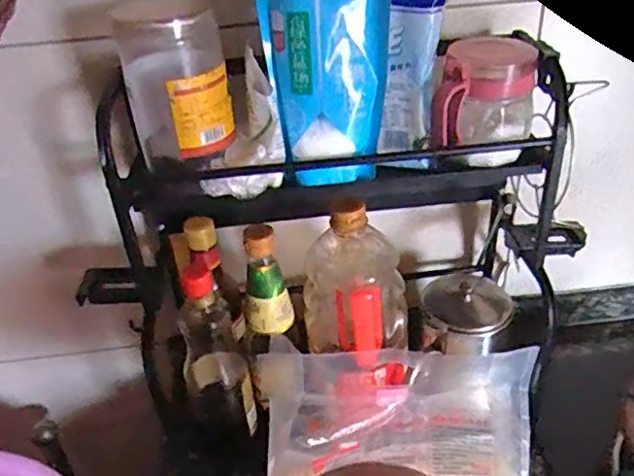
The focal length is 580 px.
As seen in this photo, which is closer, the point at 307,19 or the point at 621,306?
the point at 307,19

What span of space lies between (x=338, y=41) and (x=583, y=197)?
0.482 meters

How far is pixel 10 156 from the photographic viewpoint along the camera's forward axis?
2.128 ft

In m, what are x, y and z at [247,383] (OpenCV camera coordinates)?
(-0.077, 0.160, 0.640)

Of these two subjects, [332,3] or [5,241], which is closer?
[332,3]

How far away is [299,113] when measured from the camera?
1.643 ft

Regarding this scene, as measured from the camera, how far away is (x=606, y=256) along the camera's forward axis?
807 mm

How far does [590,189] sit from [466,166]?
1.107 ft

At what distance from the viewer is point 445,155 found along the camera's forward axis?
1.742ft

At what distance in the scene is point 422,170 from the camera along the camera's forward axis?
21.58 inches

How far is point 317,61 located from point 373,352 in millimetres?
291

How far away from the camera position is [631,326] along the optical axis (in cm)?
82.6

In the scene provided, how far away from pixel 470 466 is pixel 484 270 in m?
0.265

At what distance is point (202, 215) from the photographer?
0.614 m

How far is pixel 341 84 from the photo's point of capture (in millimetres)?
489

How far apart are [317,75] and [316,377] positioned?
31.5 cm

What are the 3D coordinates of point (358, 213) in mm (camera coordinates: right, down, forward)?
(40, -24, 552)

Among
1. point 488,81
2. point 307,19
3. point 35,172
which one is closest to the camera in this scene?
point 307,19

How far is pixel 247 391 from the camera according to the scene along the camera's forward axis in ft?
2.105

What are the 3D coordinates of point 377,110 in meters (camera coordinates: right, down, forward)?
(0.052, -0.111, 0.505)

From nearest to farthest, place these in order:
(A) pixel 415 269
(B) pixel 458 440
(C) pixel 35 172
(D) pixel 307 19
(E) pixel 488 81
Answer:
(D) pixel 307 19 < (E) pixel 488 81 < (B) pixel 458 440 < (C) pixel 35 172 < (A) pixel 415 269

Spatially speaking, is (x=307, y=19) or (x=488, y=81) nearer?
(x=307, y=19)

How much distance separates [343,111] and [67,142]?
335mm
